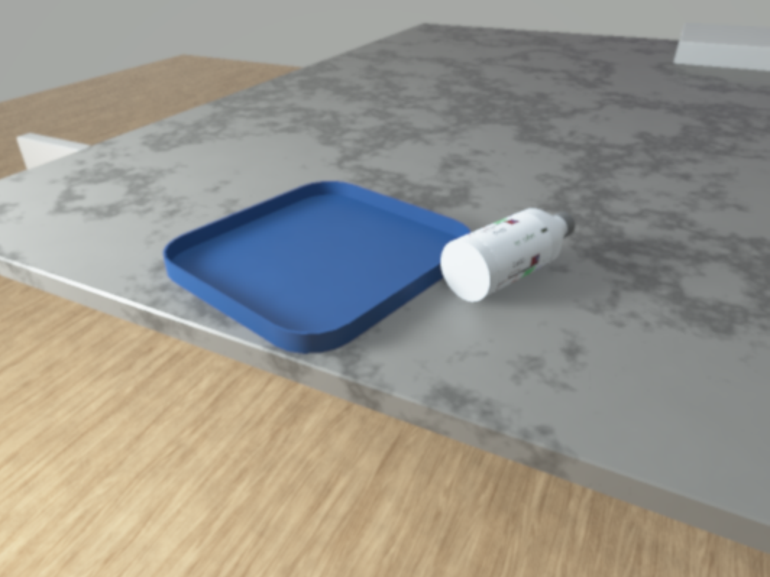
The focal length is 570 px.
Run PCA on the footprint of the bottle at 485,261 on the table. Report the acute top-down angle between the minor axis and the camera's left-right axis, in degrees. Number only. 49
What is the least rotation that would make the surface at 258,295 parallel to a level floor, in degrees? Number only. 0
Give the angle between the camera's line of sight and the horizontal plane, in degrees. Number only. 33
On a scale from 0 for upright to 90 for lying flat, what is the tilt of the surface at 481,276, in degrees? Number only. 1
